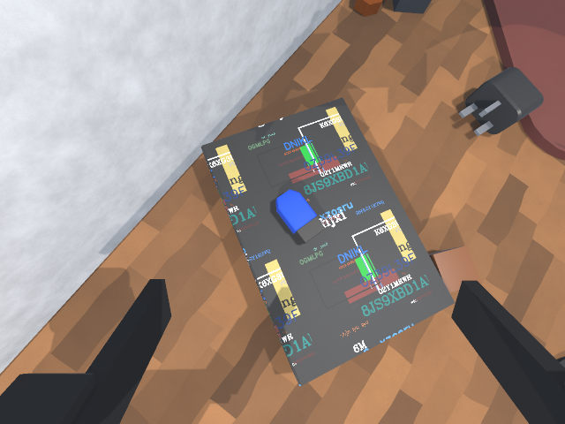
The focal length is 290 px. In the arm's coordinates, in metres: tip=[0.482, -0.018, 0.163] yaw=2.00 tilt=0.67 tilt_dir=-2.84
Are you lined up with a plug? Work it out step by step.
Plug: at (298, 215)
Where the gripper would land if lowered vertically: (282, 292)
Offset right in the image ≈ 0.011 m
Offset up in the image ≈ 0.050 m
Image right, in the arm's axes = (cos(yaw), sin(yaw)) = (cos(2.00), sin(2.00)) = (-0.416, 0.909)
Image up, in the arm's axes = (-sin(yaw), cos(yaw)) = (-0.909, -0.416)
Move = offset right * image right + offset up * image up = 0.011 * (-0.416, 0.909) + 0.050 * (-0.909, -0.416) = (-0.050, -0.011) m
Target = tip + move = (0.482, -0.018) + (-0.050, -0.011) = (0.432, -0.029) m
Distance to move = sqrt((-0.050)^2 + (-0.011)^2) = 0.051 m
Lined up (within 0.02 m)? 0.051 >= 0.02, so no
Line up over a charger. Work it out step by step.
Charger: at (503, 101)
Where the gripper would land if lowered vertically: (282, 292)
Offset right in the image ≈ 0.195 m
Offset up in the image ≈ 0.162 m
Image right, in the arm's axes = (cos(yaw), sin(yaw)) = (cos(2.00), sin(2.00)) = (-0.416, 0.909)
Image up, in the arm's axes = (-sin(yaw), cos(yaw)) = (-0.909, -0.416)
Move = offset right * image right + offset up * image up = 0.195 * (-0.416, 0.909) + 0.162 * (-0.909, -0.416) = (-0.228, 0.110) m
Target = tip + move = (0.482, -0.018) + (-0.228, 0.110) = (0.254, 0.092) m
Distance to move = sqrt((-0.228)^2 + 0.110^2) = 0.253 m
Already lined up (within 0.02 m)? 0.253 >= 0.02, so no
